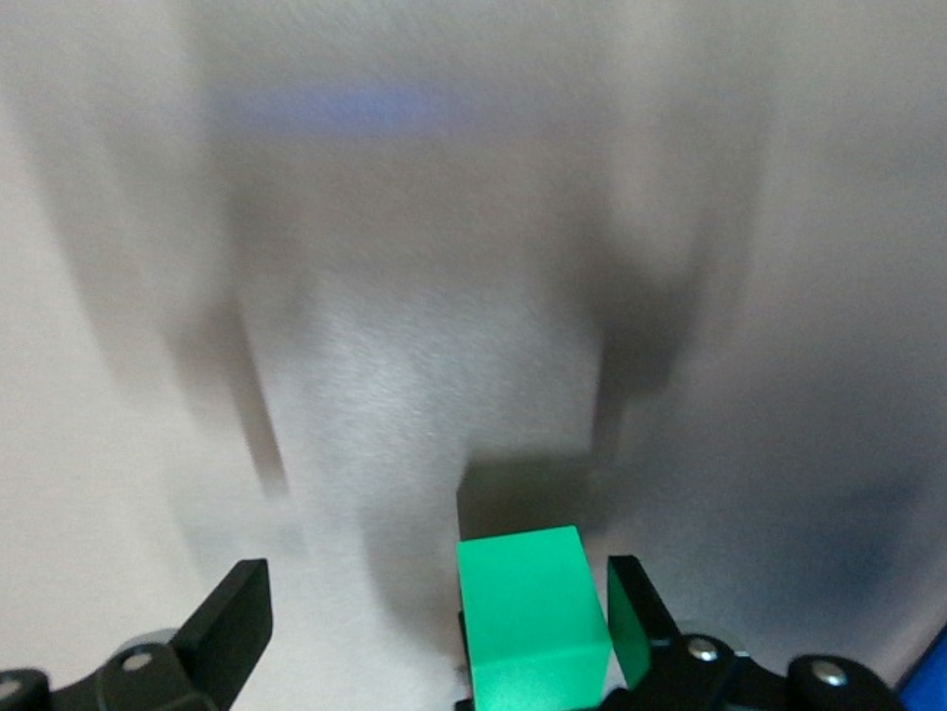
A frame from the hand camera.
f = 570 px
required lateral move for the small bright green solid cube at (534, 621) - Right
